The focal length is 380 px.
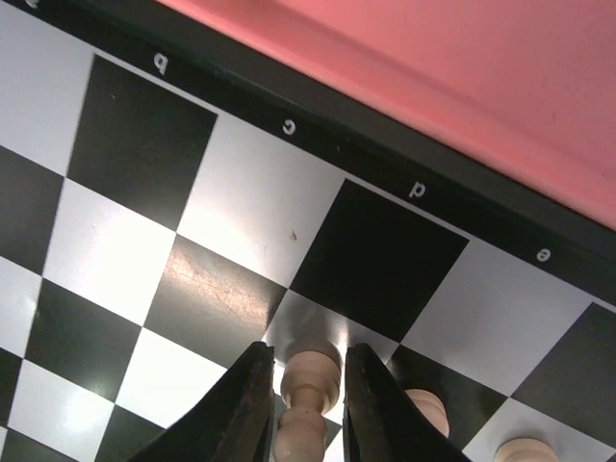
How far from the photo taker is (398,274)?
0.294ft

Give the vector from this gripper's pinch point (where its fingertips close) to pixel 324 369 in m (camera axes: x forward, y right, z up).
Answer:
(0.000, 0.003, -0.001)

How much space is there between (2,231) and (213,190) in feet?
0.208

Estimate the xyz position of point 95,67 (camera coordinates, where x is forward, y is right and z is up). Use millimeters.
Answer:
(85, -48, 37)

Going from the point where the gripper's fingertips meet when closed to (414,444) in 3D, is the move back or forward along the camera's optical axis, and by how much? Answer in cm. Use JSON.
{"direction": "back", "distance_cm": 4.3}

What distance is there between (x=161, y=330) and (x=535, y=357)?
0.321ft

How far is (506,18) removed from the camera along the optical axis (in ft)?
0.270

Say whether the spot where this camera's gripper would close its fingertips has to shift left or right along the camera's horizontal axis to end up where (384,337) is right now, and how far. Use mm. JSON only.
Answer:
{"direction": "right", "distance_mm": 18}

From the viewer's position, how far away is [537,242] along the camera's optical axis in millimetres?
83

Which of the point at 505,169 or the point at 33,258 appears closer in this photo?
the point at 505,169

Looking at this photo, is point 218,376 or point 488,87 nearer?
point 488,87

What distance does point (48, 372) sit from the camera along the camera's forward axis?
0.381 feet

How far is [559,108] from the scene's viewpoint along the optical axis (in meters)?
0.086

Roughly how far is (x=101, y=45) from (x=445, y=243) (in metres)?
0.089

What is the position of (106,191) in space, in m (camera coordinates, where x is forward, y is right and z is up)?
(0.094, -0.051, 0.010)

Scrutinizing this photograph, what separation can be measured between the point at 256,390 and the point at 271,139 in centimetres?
5.3

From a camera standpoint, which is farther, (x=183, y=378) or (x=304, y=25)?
(x=183, y=378)

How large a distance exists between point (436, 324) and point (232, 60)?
0.078 m

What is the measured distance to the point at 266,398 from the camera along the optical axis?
0.084m

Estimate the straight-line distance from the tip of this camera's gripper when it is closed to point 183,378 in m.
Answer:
0.041

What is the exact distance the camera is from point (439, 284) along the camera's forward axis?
8.9 cm

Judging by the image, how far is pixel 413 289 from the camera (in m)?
0.090

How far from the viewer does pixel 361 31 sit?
0.087 m

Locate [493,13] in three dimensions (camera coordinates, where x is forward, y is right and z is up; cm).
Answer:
(8.2, 4.1, 4.8)

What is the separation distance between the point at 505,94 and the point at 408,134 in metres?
0.027
